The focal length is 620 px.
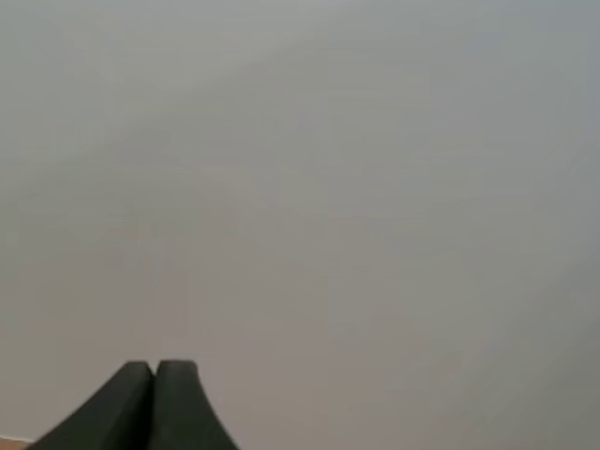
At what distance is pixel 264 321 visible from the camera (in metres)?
0.447

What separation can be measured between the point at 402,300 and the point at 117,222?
0.208m

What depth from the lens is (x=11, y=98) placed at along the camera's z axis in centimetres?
37.7

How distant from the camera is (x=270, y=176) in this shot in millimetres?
412

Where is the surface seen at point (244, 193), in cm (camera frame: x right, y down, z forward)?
(-3.7, -2.1, 41.4)

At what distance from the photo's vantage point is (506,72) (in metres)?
0.405

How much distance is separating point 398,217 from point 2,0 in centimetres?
29.0

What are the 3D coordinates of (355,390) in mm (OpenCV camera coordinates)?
(40, 124, 472)

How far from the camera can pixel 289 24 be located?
0.381 metres

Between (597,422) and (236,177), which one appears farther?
(597,422)

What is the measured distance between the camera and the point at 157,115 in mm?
391

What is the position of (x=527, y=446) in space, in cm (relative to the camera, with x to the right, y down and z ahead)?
(17.5, 17.1, 50.1)

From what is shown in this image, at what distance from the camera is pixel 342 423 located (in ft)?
1.579

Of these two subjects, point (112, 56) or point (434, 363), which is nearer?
point (112, 56)

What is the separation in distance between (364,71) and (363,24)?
0.028m

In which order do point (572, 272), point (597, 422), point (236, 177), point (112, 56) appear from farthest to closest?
point (597, 422) > point (572, 272) > point (236, 177) > point (112, 56)

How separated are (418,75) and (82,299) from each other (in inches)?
10.82

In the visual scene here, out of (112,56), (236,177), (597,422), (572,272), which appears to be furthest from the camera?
(597,422)

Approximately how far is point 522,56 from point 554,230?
122 millimetres

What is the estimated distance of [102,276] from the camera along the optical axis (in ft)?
1.394

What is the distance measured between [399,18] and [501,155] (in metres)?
0.114

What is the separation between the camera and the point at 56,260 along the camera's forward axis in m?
0.418

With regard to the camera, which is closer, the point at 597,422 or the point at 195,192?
the point at 195,192
